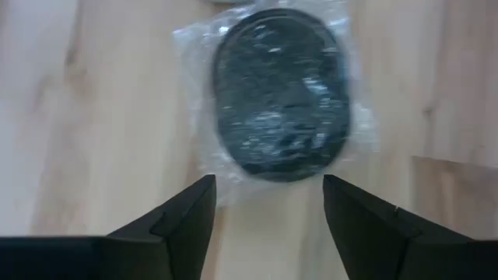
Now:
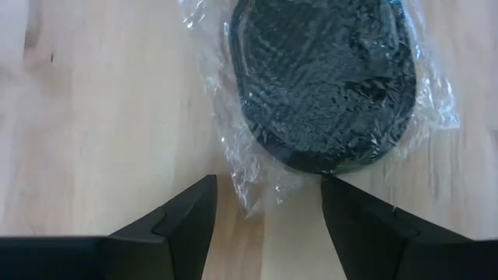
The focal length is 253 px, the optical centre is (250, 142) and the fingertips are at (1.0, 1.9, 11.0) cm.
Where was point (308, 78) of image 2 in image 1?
[267, 105]
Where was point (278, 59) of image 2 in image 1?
[246, 90]
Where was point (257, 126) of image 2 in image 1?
[227, 140]
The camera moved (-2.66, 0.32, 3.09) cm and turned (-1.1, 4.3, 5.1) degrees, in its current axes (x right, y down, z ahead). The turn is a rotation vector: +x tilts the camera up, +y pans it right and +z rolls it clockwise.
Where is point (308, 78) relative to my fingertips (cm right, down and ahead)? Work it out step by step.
Same point in image 1: (267, 105)
Lens distortion: small
With the camera's turn undone = (267, 105) rotated by (1.1, -4.3, -5.1) degrees = (244, 100)
Parallax in x = 244 - 308 = -64 px
Pixels from centre = 244 - 250 = -6 px
Depth = (focal length * move right - pixels from centre * move ahead) / parallax = (253 * (-2.66) - (-6) * 3.09) / (-64) = (-672.98 - (-18.54)) / (-64) = -654.44 / (-64) = 10.2 cm
Right of the camera = (x - centre x) * depth / focal length = (308 - 250) * 10.2 / 253 = 2.3 cm
Down from the camera = (y - centre y) * depth / focal length = (78 - 142) * 10.2 / 253 = -2.6 cm
From the fingertips = (right, down, depth) - fingertips = (2.3, -2.6, 10.2) - (1.0, 1.9, 11.0) = (1.3, -4.5, -0.8) cm
Between the fingers? no
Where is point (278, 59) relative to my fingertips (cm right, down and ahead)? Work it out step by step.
Same point in image 1: (246, 90)
Lens distortion: small
With the camera's turn undone = (246, 90) rotated by (1.1, -4.3, -5.1) degrees = (222, 86)
Parallax in x = 222 - 278 = -56 px
Pixels from centre = 222 - 250 = -28 px
Depth = (focal length * move right - pixels from centre * move ahead) / parallax = (253 * (-2.66) - (-28) * 3.09) / (-56) = (-672.98 - (-86.52)) / (-56) = -586.46 / (-56) = 10.5 cm
Right of the camera = (x - centre x) * depth / focal length = (278 - 250) * 10.5 / 253 = 1.2 cm
Down from the camera = (y - centre y) * depth / focal length = (59 - 142) * 10.5 / 253 = -3.4 cm
From the fingertips = (right, down, depth) - fingertips = (1.2, -3.4, 10.5) - (1.0, 1.9, 11.0) = (0.2, -5.3, -0.5) cm
Between the fingers? no
